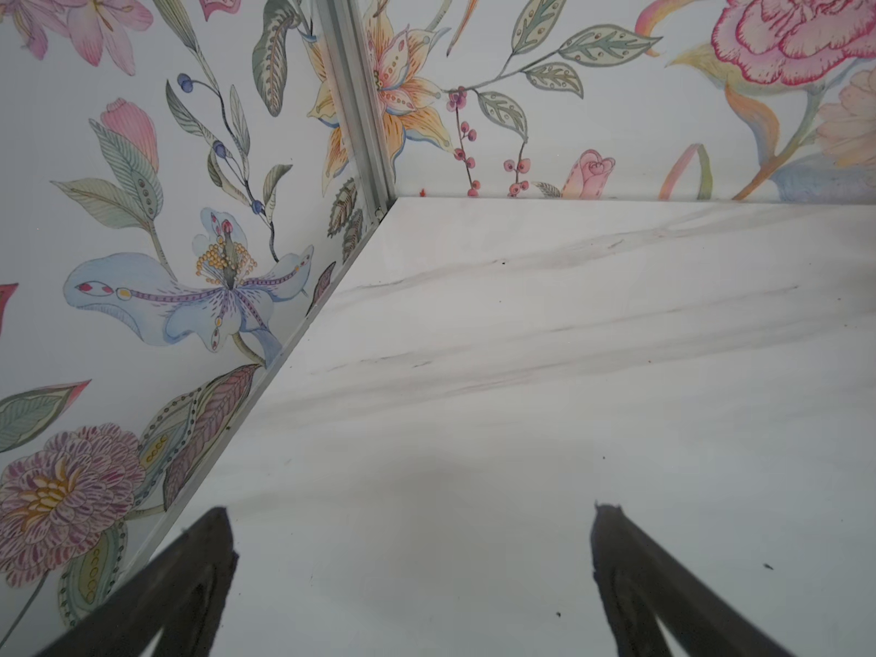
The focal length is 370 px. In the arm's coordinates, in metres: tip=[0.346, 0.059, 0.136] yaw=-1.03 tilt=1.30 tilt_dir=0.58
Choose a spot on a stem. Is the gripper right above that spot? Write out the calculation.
Stem: pixel (47, 571)
Going straight down, the gripper lands at: (455, 630)
Offset right in the image ≈ -0.254 m
Offset up in the image ≈ 0.036 m
Image right, in the arm's axes = (cos(yaw), sin(yaw)) = (cos(-1.03), sin(-1.03)) = (0.515, -0.857)
Image up, in the arm's axes = (-sin(yaw), cos(yaw)) = (0.857, 0.515)
Move = offset right × image right + offset up × image up = -0.254 × (0.515, -0.857) + 0.036 × (0.857, 0.515) = (-0.100, 0.236) m
Goal = tip + move = (0.346, 0.059) + (-0.100, 0.236) = (0.246, 0.295) m
Distance to move = √((-0.100)² + 0.236²) = 0.256 m
Lined up (within 0.02 m)? 0.256 ≥ 0.02, so no
